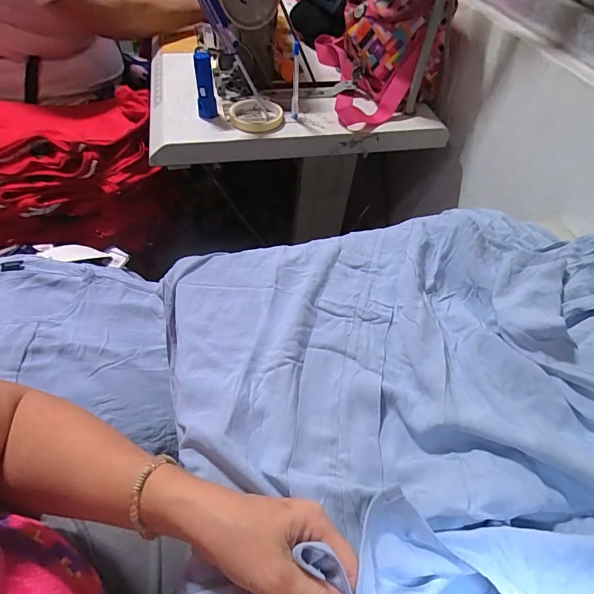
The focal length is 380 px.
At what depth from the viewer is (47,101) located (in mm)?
880

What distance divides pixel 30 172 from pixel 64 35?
1.097ft

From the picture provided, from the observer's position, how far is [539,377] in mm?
352

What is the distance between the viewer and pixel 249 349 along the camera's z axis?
0.379 metres

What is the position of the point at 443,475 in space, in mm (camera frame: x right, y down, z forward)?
(113, 137, 292)

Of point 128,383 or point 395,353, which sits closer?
point 395,353

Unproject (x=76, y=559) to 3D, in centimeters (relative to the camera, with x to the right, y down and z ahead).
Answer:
(-22.5, 26.6, 37.7)

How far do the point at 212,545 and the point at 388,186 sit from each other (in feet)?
2.749

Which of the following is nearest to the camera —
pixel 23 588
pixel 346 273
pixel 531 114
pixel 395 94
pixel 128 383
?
pixel 23 588

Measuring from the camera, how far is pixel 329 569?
8.94 inches

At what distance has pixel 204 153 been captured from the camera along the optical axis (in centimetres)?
63.6

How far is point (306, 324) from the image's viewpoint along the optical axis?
40.0 cm

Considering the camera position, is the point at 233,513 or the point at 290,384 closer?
the point at 233,513

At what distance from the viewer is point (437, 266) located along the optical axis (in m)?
0.455

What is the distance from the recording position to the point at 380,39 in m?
0.684

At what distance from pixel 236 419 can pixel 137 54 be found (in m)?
1.334

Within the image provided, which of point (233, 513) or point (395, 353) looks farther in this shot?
point (395, 353)

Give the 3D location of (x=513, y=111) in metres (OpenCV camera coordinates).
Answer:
(0.345, -0.296, 0.614)

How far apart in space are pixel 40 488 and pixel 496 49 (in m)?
0.838

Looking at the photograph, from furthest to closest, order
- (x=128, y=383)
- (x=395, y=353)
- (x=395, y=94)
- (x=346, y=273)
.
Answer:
(x=395, y=94)
(x=128, y=383)
(x=346, y=273)
(x=395, y=353)

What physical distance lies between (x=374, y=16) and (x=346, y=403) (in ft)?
2.193

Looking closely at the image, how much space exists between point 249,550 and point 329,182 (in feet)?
2.484

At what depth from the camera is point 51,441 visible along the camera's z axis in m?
0.282
